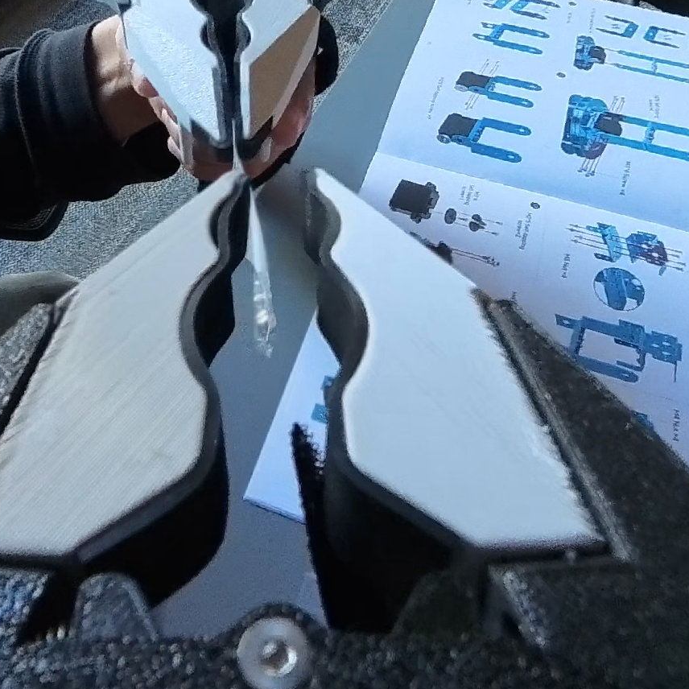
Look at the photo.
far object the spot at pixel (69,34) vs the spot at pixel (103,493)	spot at pixel (69,34)
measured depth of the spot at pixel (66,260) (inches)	46
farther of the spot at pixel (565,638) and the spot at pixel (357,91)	spot at pixel (357,91)
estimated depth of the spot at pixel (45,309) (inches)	4
